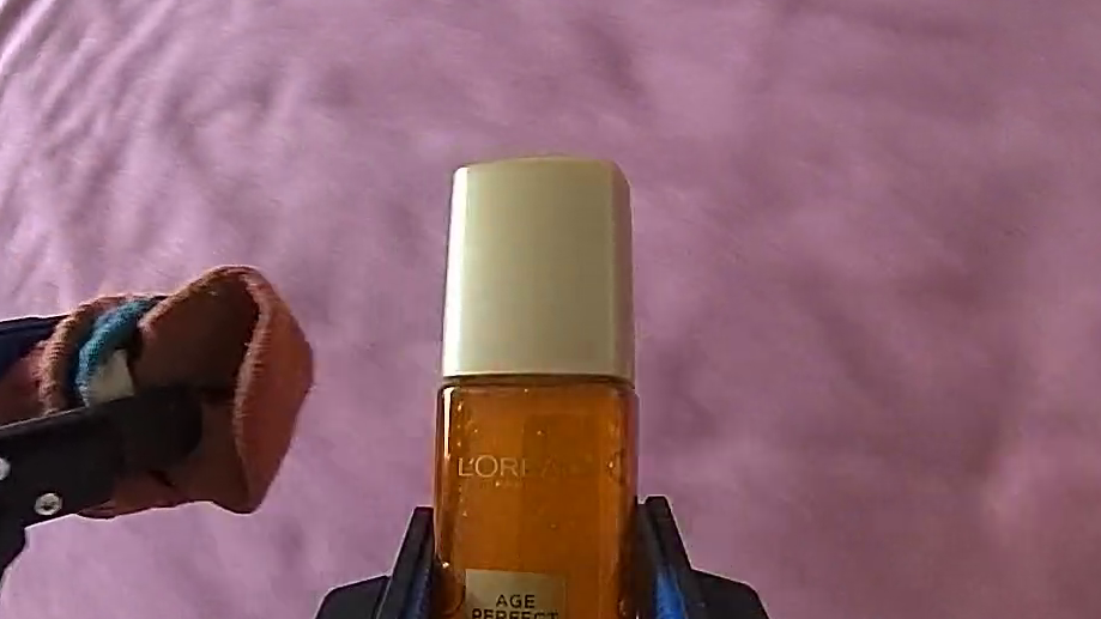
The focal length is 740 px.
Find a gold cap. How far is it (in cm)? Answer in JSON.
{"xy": [538, 272], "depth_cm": 10.9}
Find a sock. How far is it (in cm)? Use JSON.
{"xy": [253, 375], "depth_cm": 12.7}
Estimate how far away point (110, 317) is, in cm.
13.1
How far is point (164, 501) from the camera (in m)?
0.132
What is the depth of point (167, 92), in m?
0.296
